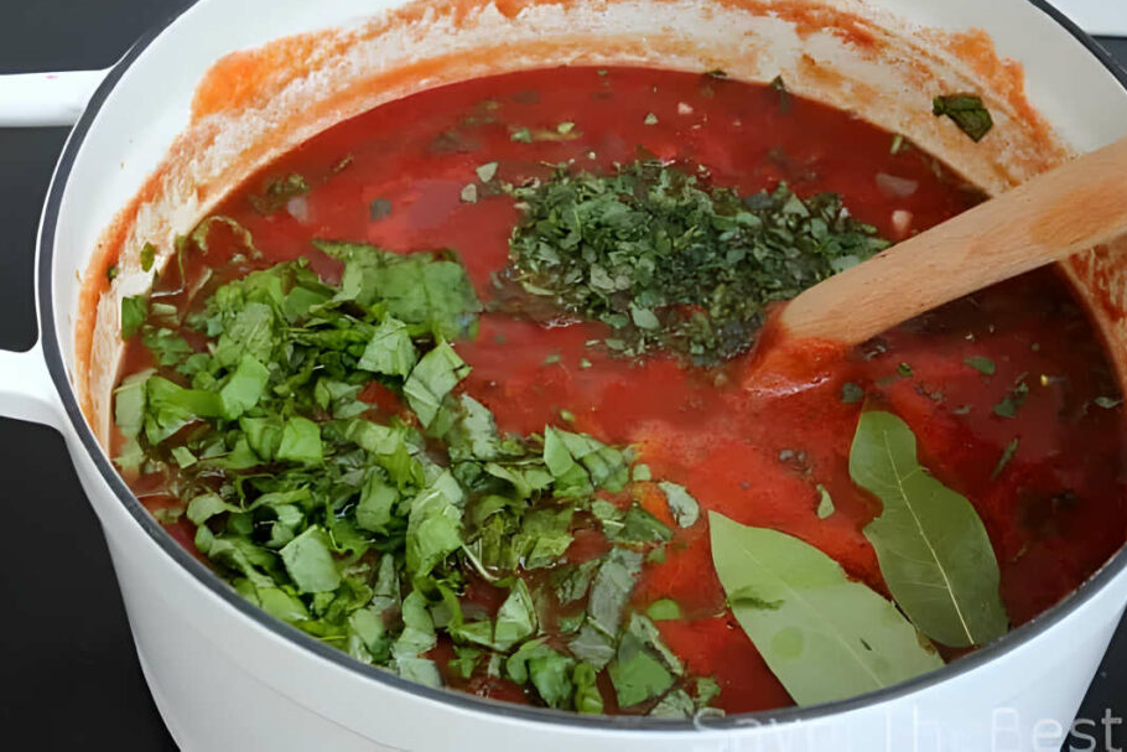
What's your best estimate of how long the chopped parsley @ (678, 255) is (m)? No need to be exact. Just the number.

0.09

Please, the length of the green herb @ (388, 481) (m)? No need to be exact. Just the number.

0.14

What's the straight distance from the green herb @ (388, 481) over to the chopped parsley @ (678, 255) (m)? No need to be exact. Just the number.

0.10

